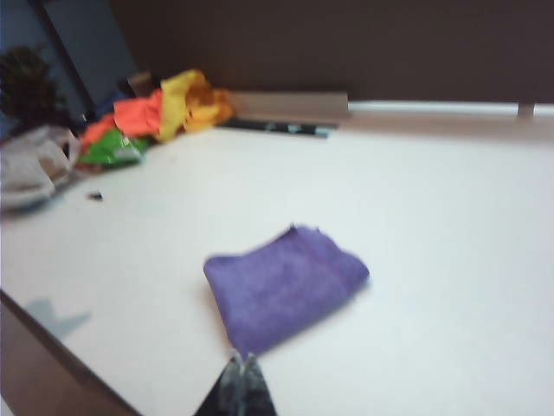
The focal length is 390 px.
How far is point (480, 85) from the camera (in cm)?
66.7
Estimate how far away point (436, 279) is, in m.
0.426
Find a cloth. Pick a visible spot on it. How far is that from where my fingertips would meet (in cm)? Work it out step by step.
Where the fingertips would meet: at (245, 360), depth ≈ 9.6 cm
Cloth: at (281, 281), depth ≈ 46.4 cm
Forward = object depth - fingertip depth = 46.4 - 9.6 = 36.8 cm
Right of the fingertips ≈ 0.9 cm
Down from the fingertips ≈ 5.1 cm
Straight-line distance = sqrt(forward^2 + right^2 + down^2) = sqrt(36.8^2 + 0.9^2 + 5.1^2) = 37.2 cm
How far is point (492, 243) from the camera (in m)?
0.450
